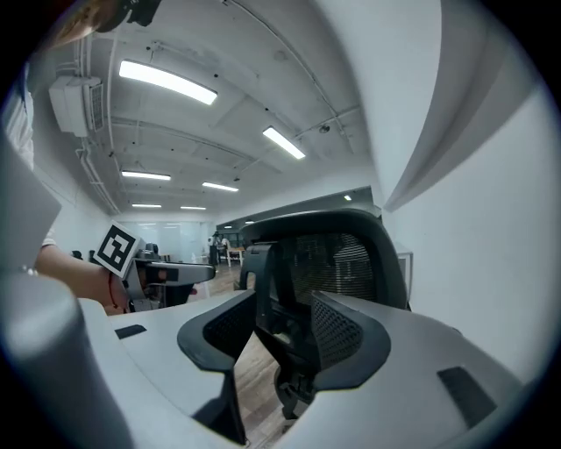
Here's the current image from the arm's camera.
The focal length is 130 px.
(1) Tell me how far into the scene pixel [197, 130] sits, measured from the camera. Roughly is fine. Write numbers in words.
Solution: two hundred nineteen centimetres
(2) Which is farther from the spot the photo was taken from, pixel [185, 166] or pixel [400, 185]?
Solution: pixel [185, 166]
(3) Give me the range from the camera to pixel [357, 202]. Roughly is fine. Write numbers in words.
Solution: five hundred eighty centimetres
